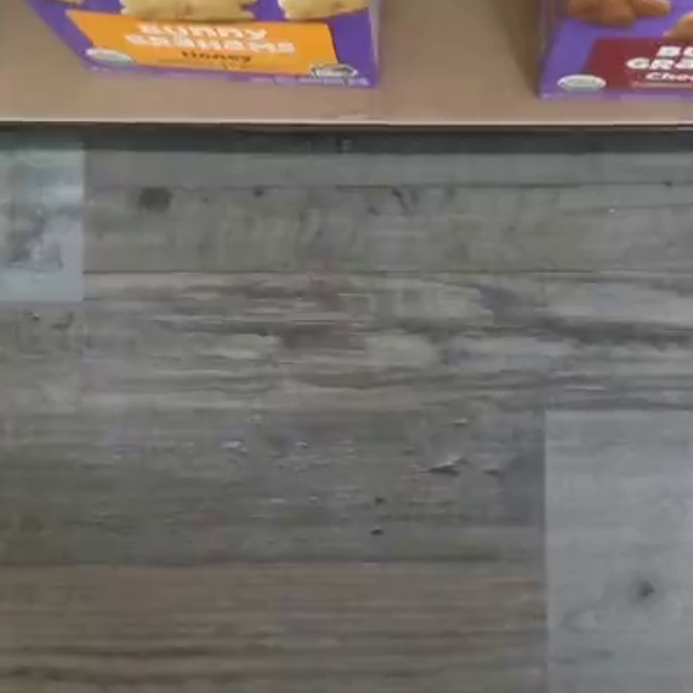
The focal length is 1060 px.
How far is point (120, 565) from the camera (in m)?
0.569
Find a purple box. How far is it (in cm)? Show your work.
Position in the image: (269, 14)
Opposite edges: (43, 15), (375, 15)
Size in the image = 375 − 43 = 332 px
Actual size ≈ 13.6 cm
Distance from the camera = focal length × actual size ÷ size in the image = 1060 × 13.6 ÷ 332 = 43.4 cm
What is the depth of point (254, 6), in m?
0.407
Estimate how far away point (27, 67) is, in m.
0.507
